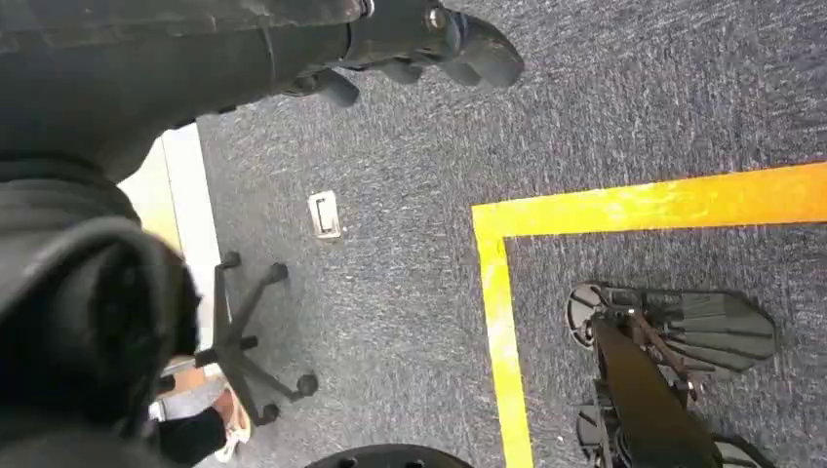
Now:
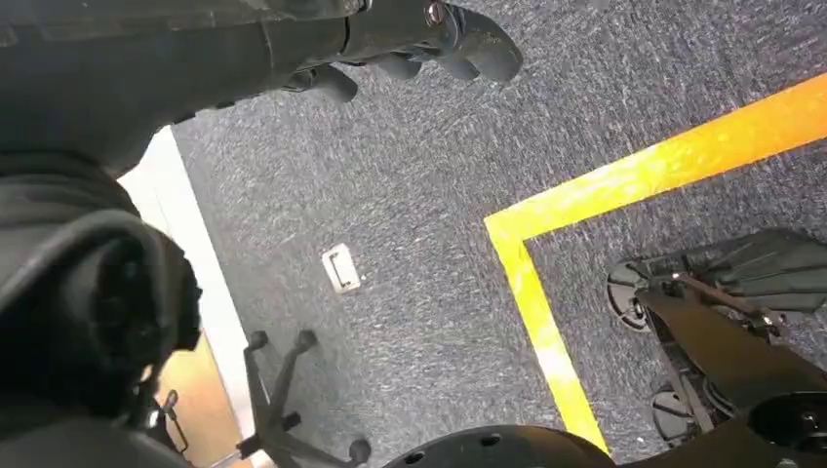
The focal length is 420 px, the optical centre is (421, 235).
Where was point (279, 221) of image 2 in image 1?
[273, 152]
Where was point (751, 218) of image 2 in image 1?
[714, 276]
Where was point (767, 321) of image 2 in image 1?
[689, 385]
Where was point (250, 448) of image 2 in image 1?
[205, 360]
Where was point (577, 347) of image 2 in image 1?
[527, 346]
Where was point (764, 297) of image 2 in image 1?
[702, 349]
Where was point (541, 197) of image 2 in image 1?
[531, 201]
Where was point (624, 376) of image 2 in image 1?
[561, 382]
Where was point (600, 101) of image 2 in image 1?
[611, 127]
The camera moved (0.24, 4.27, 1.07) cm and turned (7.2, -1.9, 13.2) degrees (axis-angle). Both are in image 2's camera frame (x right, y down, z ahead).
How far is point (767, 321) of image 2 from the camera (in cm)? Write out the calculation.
In image 1: (689, 385)
Lens distortion: small
With the camera's turn undone = (689, 385) rotated by (-7.2, 1.9, -13.2) degrees = (758, 378)
Disparity in y = 378 − 321 = 57 px
Pixels from centre = 378 − 235 = 143 px
Depth = (focal length × move down − pixels from centre × move ahead) ÷ disparity = (420 × 4.27 − 143 × 1.07) ÷ 57 = (1793.4 − 153.01) ÷ 57 = 1640.39 ÷ 57 = 28.8 cm
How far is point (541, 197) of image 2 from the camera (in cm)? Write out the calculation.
In image 1: (531, 201)
Lens distortion: small
With the camera's turn undone = (531, 201) rotated by (-7.2, 1.9, -13.2) degrees = (541, 227)
Disparity in y = 227 − 197 = 30 px
Pixels from centre = 227 − 235 = -8 px
Depth = (focal length × move down − pixels from centre × move ahead) ÷ disparity = (420 × 4.27 − (-8) × 1.07) ÷ 30 = (1793.4 − (-8.56)) ÷ 30 = 1801.96 ÷ 30 = 60.1 cm
